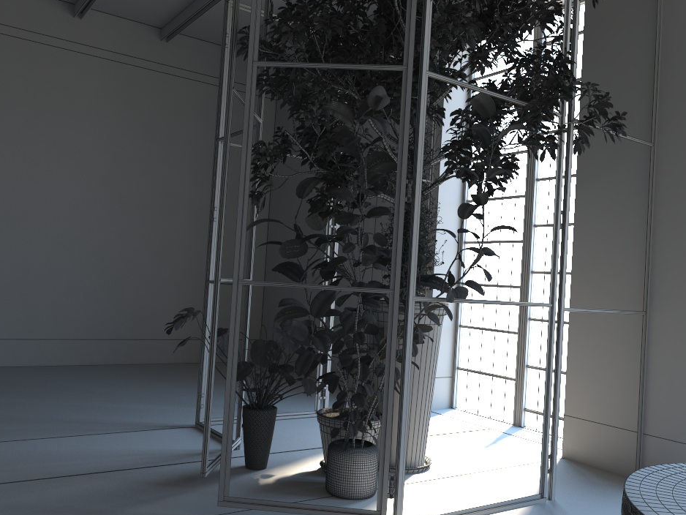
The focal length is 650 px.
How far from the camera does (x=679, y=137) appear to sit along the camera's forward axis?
426cm

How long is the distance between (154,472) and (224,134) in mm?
2022

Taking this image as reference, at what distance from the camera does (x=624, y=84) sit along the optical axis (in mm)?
4618

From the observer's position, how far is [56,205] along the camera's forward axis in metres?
7.69

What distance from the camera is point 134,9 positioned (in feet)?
25.8

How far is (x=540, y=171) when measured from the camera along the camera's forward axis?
19.3 ft

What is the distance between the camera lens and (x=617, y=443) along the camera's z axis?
4.45 meters

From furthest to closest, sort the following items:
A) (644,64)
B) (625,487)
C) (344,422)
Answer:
(644,64)
(344,422)
(625,487)

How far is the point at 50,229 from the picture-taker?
7656 millimetres

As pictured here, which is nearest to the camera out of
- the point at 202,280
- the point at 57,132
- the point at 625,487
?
the point at 625,487

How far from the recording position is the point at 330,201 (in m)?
3.86

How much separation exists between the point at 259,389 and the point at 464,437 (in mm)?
2028

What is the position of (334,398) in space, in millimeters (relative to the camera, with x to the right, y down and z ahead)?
(-87, 1451, 6672)

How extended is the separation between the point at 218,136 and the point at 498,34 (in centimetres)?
223

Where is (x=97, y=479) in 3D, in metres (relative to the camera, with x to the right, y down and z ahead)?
(-1.38, 1.25, 3.64)

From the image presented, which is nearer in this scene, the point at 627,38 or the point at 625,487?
the point at 625,487

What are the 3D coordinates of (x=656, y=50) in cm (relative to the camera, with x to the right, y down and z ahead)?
(212, -140, 440)

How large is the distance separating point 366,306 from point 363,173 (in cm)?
100

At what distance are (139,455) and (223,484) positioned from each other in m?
1.25

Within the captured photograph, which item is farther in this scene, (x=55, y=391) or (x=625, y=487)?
(x=55, y=391)

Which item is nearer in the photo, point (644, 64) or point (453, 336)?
point (644, 64)

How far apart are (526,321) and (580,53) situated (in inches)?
93.6

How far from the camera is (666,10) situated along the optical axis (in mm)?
4397
